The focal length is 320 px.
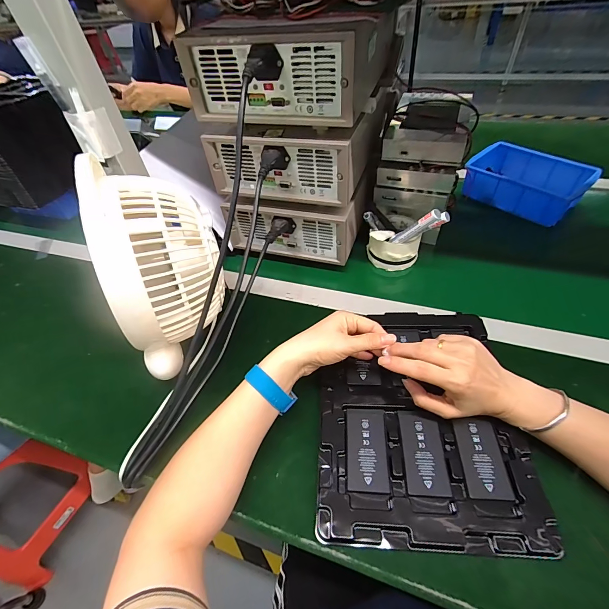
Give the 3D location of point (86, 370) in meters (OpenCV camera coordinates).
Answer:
(-0.313, 0.096, 0.460)

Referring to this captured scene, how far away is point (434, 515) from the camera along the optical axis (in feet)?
0.992

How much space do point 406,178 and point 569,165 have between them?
29.2cm

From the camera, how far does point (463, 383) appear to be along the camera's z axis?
0.308 metres

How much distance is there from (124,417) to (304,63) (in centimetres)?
46.5

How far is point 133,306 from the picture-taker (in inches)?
13.04

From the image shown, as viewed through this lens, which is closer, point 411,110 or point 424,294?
point 411,110

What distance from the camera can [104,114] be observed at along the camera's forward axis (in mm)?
386

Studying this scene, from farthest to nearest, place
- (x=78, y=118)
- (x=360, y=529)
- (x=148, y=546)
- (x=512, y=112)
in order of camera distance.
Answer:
(x=512, y=112)
(x=78, y=118)
(x=360, y=529)
(x=148, y=546)

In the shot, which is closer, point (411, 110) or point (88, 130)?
point (88, 130)

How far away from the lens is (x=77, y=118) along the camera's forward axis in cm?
37.2

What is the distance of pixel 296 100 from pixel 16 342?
54.5 cm

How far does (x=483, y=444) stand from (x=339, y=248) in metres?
0.326

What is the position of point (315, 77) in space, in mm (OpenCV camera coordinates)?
(13, -251, 364)

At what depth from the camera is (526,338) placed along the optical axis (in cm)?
46.7

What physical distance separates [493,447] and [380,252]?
310 millimetres

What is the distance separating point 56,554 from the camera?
0.891 metres

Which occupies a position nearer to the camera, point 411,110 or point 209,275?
point 209,275

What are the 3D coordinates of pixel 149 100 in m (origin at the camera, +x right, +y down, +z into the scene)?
(-0.448, -0.589, 0.955)

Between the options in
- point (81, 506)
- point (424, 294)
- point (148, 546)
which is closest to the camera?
point (148, 546)

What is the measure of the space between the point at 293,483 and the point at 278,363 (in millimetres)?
128

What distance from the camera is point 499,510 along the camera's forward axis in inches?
11.77

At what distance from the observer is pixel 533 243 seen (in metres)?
0.617
